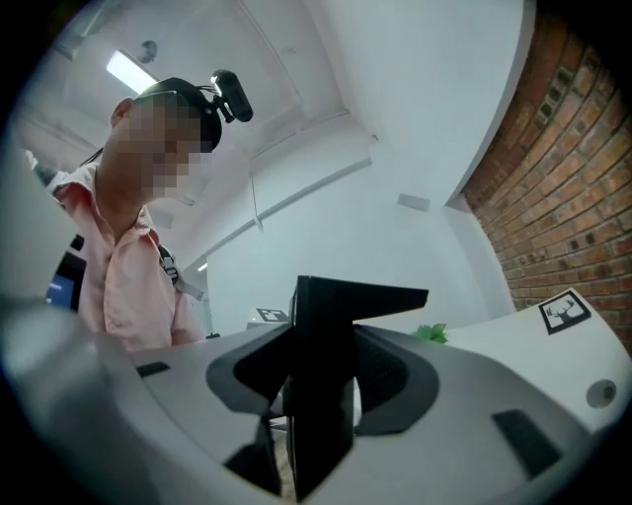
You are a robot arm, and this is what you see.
depth order the surface at 197,254 vs the surface at 358,203 - farther = the surface at 197,254
the surface at 208,227 depth from viewpoint = 1.78 m
range the surface at 358,203 to the surface at 210,155 = 2.11 m
the surface at 317,290 distance from lens = 0.09 m
point-to-point distance the surface at 317,290–the surface at 208,227 = 2.32 m
front-most of the surface at 233,305, the surface at 373,229 = the surface at 373,229
the surface at 210,155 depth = 1.59 m
